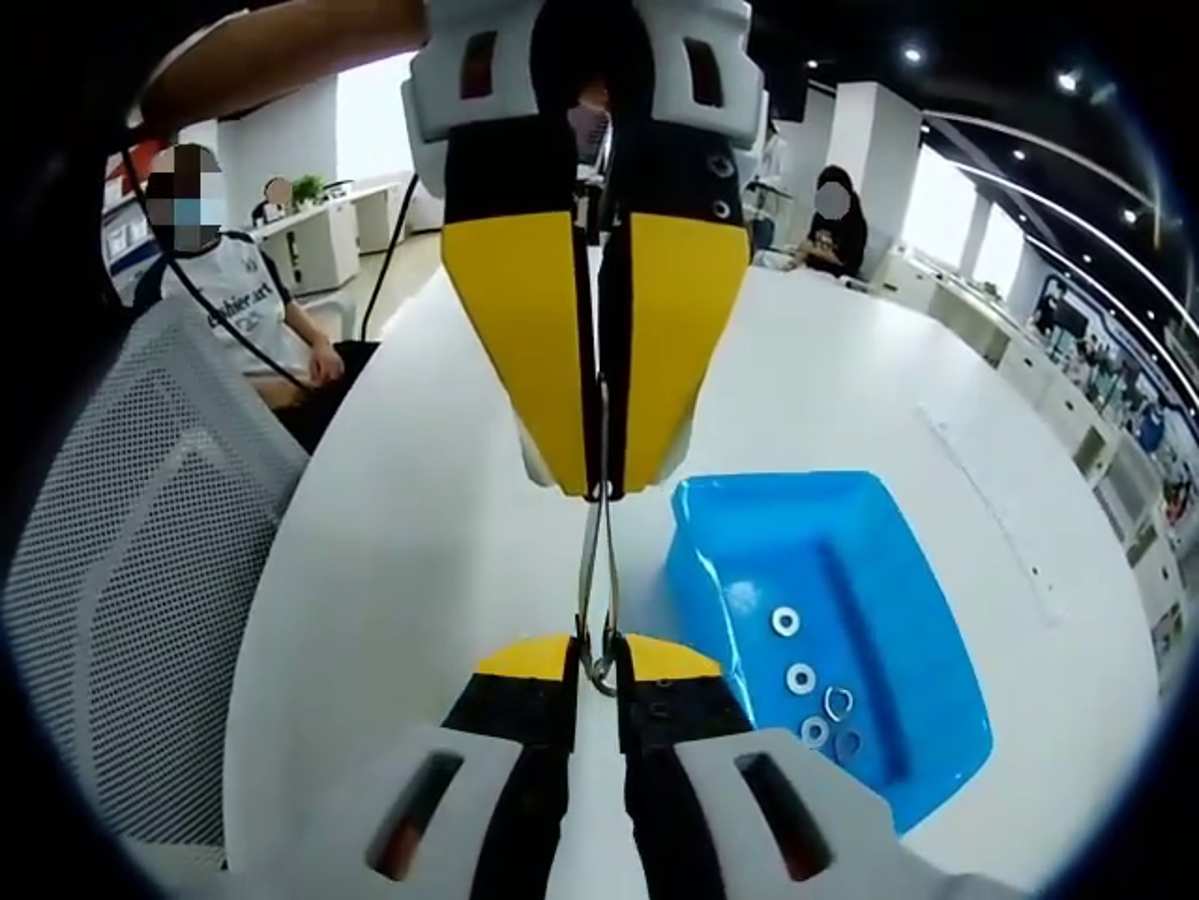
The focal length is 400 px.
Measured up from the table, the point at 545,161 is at 168 mm.
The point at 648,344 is 141 mm above the table.
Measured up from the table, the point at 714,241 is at 158 mm.
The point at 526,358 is 139 mm above the table.
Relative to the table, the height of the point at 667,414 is 132 mm.
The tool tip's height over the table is 39 mm.
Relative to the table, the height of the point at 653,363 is 139 mm.
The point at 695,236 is 158 mm above the table.
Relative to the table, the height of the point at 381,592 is 0 mm.
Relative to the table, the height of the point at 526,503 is 0 mm.
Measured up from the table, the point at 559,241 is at 156 mm.
